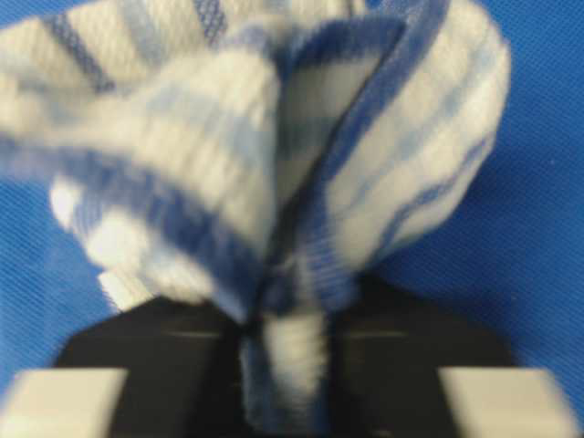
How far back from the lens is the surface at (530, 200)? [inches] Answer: about 6.1 inches
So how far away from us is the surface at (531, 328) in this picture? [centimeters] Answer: about 15.7 centimeters
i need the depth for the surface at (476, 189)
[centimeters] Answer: about 15.5 centimeters
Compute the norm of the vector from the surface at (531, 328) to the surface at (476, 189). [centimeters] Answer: about 3.9 centimeters
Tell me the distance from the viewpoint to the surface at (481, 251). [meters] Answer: about 0.155 meters
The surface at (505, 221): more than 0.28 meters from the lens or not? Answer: no
